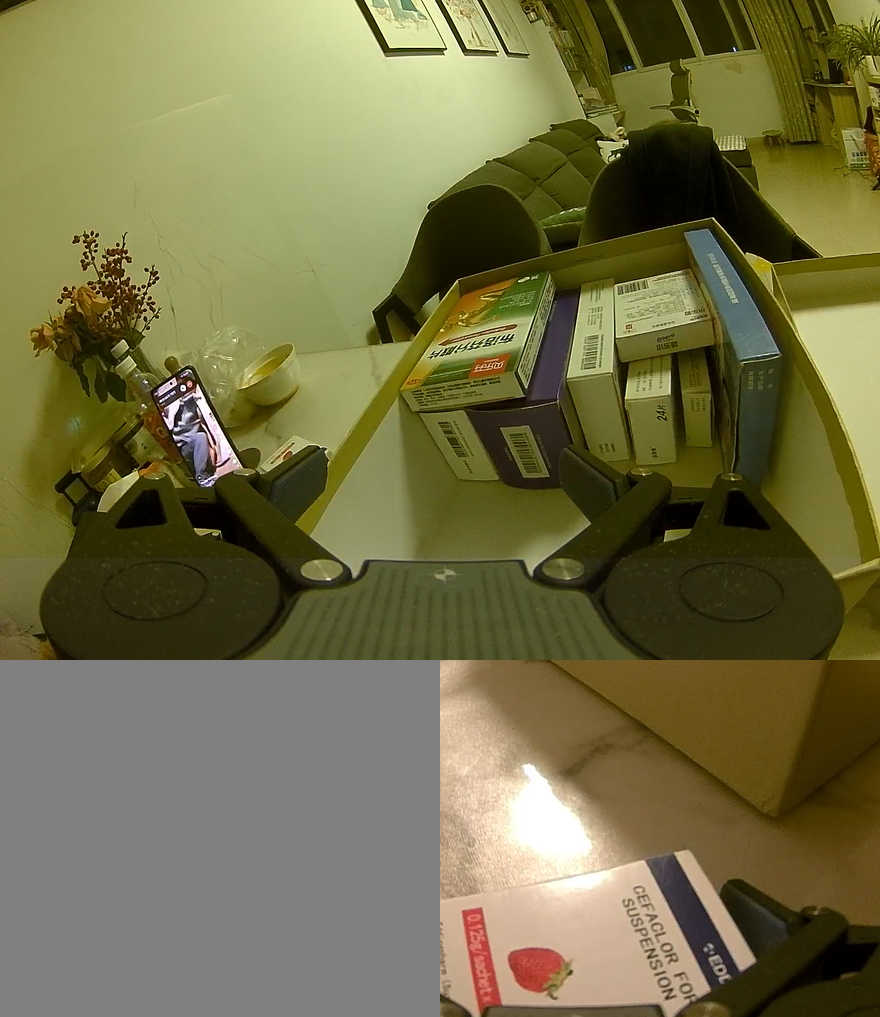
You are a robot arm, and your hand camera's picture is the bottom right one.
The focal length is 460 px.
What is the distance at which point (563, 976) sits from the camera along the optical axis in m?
0.103

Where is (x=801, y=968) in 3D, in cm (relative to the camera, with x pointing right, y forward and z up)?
(2.7, 7.9, -2.4)

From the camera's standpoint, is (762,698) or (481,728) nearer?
(762,698)

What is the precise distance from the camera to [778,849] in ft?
0.611

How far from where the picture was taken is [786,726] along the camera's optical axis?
0.537 feet

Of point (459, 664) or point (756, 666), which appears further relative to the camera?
point (459, 664)

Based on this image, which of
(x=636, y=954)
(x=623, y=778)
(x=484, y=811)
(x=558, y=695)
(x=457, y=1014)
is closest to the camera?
(x=457, y=1014)

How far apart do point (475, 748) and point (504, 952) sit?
13.6 cm

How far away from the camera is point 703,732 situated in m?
0.199

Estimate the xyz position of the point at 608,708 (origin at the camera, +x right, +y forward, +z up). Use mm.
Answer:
(-28, 245, 72)

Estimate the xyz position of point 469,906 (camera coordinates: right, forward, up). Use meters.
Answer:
(-0.049, 0.111, -0.019)

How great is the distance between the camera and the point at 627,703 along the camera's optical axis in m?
0.232

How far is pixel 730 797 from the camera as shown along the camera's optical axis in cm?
20.6

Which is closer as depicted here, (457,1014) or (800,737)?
(457,1014)

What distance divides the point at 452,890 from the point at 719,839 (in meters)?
0.105

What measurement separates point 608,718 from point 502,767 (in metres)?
0.067

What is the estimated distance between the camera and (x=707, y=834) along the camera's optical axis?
0.614 ft

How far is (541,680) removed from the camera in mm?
260

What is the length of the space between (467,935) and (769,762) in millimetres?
129

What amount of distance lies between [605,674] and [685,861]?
14.5cm

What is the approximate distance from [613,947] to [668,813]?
0.303ft

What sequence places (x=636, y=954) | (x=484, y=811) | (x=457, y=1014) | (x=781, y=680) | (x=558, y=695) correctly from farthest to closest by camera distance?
(x=558, y=695), (x=484, y=811), (x=781, y=680), (x=636, y=954), (x=457, y=1014)

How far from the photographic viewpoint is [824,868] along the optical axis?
182mm
